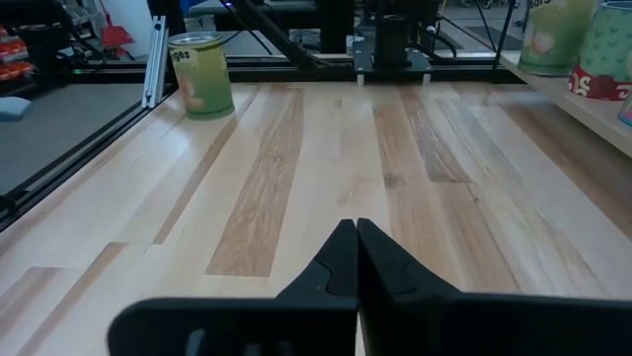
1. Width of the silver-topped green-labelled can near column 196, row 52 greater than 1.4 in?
yes
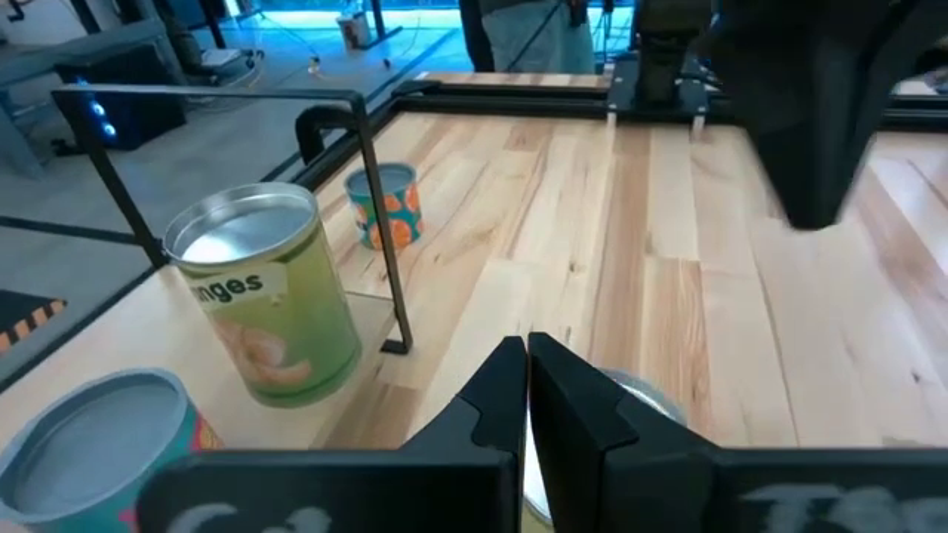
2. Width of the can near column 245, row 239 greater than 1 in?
yes
